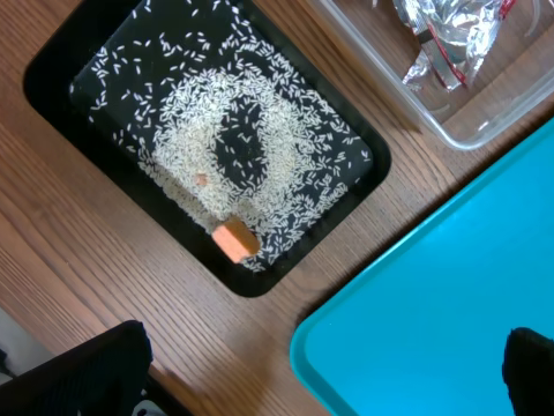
L/R offset to the red packet at pixel 450,71	10.5 centimetres to the right
the black tray at pixel 50,69 offset from fingertips	23.3 centimetres to the left, 4.0 centimetres up and 25.9 centimetres forward
end effector tip to the orange cube at pixel 236,240 distance	24.1 centimetres
